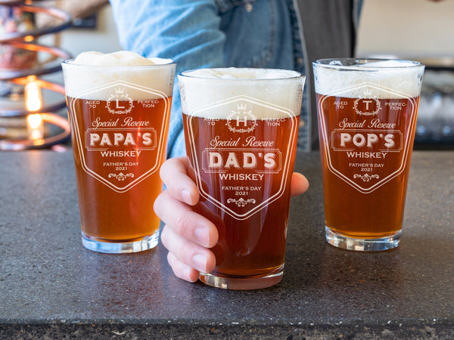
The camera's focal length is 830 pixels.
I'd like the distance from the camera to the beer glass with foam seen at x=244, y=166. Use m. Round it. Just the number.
0.55
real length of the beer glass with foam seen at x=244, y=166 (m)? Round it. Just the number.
0.15
